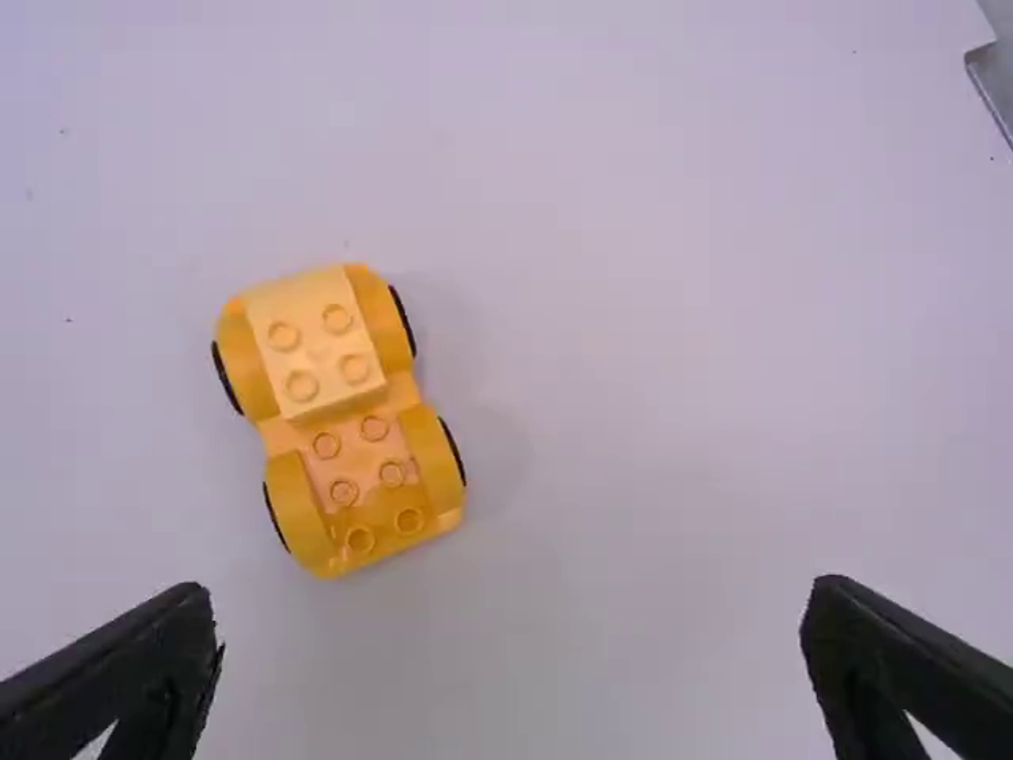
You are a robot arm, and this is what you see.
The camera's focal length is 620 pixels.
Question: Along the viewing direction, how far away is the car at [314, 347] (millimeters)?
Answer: approximately 182 millimeters

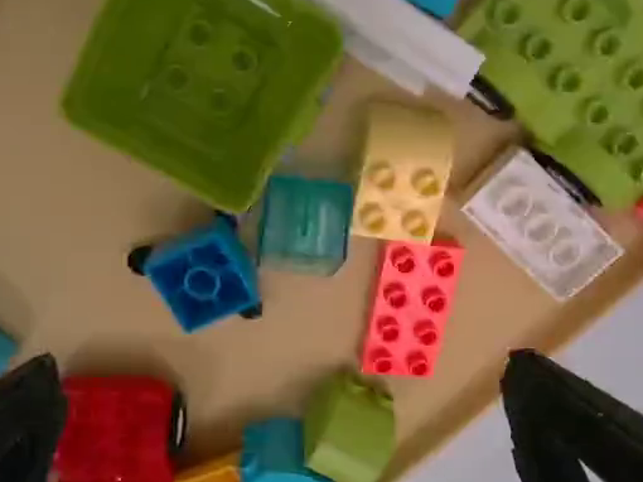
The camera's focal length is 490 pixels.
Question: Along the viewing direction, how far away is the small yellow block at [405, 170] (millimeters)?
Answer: approximately 180 millimeters

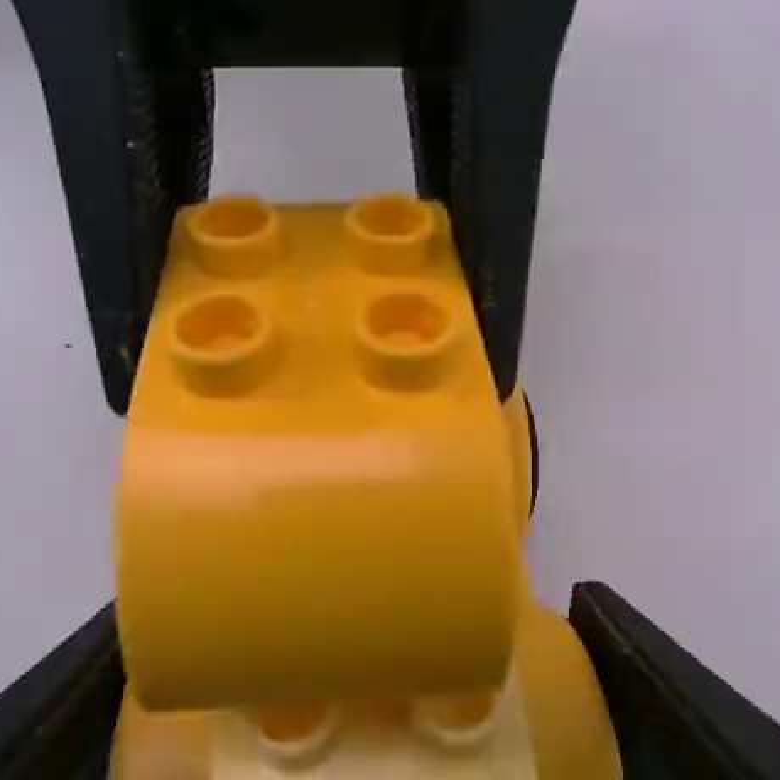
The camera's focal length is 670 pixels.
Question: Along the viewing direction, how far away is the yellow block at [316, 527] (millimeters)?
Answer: approximately 53 millimeters

